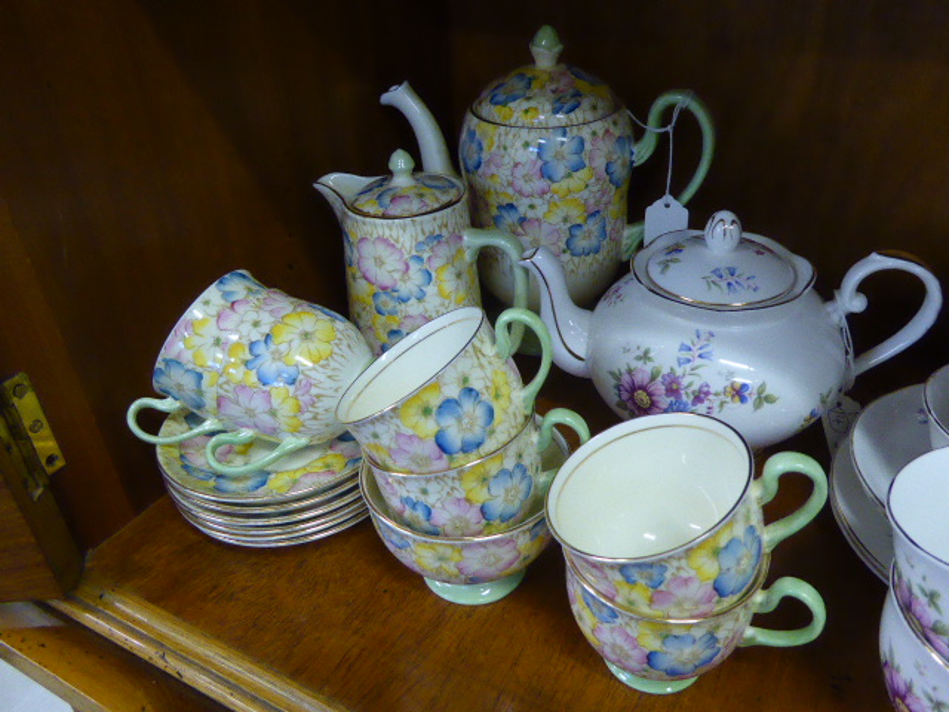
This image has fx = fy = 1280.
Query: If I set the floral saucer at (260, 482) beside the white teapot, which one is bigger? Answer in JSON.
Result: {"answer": "white teapot"}
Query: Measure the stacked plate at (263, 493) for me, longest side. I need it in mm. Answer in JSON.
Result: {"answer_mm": 129}
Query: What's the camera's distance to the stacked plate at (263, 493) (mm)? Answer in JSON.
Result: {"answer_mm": 806}
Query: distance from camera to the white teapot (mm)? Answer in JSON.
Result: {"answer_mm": 779}
